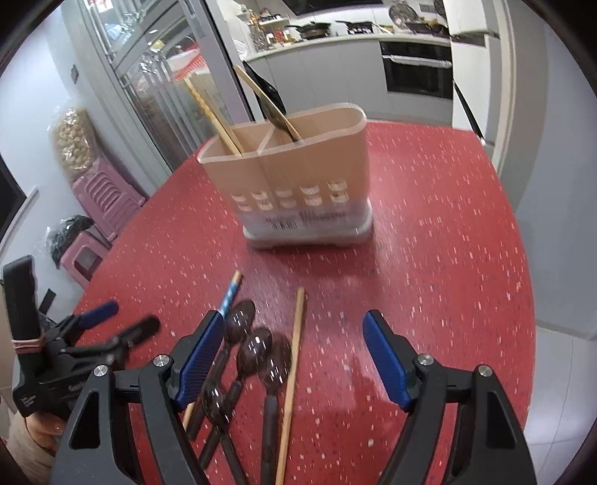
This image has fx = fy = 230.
Question: Measure the wooden-handled spoon at <267, 100> to the plain chopstick at <295, 353>, straight line. In centimetres, please.
Answer: 25cm.

Question: Depth reading at the blue-patterned chopstick at <228, 294>? In centimetres, please.
Answer: 24cm.

Question: Based on this photo, what's the distance between point <159, 112> and the holder at <298, 175>? In centimetres, please.
Answer: 95cm.

Question: Taking depth into account, what's the distance between the red table at <447, 223> and the blue-patterned chopstick at <228, 294>? In centimetres, please.
Answer: 27cm.

Question: The red table at <447, 223> further away than the plain chopstick at <295, 353>? True or false?
Answer: True.

Question: What is the depth value of point <349, 359>? In centimetres, please.
Answer: 18cm.

Question: Depth to the wooden-handled spoon at <267, 100>, please. In centimetres, please.
Answer: 20cm.

Question: How far does the holder at <298, 175> lie from the point of view of this shot? In centimetres, please.
Answer: 18cm.

